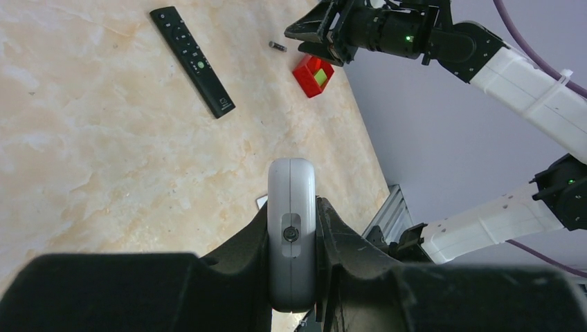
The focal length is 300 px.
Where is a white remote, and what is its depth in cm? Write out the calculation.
Position in the image: (291, 181)
Endpoints: (291, 158), (291, 311)
Span in pixels = 311 − 158 = 153 px
Real span ≈ 5.1 cm
Depth = focal length × real span / span in pixels = 300 × 5.1 / 153 = 10.0 cm
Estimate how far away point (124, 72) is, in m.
0.331
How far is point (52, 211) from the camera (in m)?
0.256
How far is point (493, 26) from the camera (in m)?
0.620
